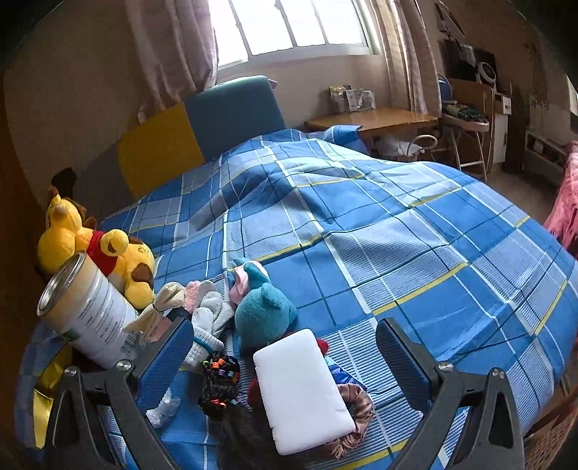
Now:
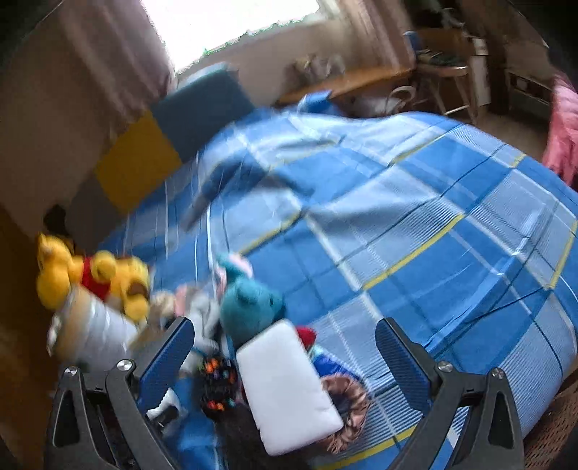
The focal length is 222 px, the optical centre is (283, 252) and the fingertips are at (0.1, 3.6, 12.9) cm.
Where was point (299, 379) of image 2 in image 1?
[318, 383]
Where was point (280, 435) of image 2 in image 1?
[295, 433]
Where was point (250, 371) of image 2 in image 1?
[270, 371]
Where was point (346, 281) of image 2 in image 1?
[358, 305]
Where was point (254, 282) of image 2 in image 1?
[277, 289]
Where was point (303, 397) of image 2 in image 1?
[320, 400]
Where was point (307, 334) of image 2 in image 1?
[323, 345]
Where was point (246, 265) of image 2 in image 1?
[265, 272]
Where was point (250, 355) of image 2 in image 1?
[271, 356]
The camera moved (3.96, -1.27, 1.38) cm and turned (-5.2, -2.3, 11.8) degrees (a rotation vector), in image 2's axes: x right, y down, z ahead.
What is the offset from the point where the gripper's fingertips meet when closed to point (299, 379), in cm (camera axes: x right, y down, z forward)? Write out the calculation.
Match in image 1: (318, 383)
Lens distortion: too large to triangulate
Depth by eye ≈ 13.4 cm
Right of the camera ≈ 1.1 cm
Down from the camera ≈ 8.7 cm
Offset = (right, down, depth) − fingertips = (1.1, 8.7, 13.4) − (0.1, 3.6, 12.9) = (1.0, 5.1, 0.5) cm
Would the fingertips close on that exact spot? no
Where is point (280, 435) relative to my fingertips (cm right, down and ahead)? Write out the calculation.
Match in image 1: (295, 433)
Lens distortion: too large to triangulate
Depth by eye ≈ 11.2 cm
Right of the camera ≈ -0.2 cm
Down from the camera ≈ 12.4 cm
Offset = (right, down, depth) − fingertips = (-0.2, 12.4, 11.2) − (0.1, 3.6, 12.9) = (-0.3, 8.8, -1.7) cm
Would the fingertips close on that exact spot? no
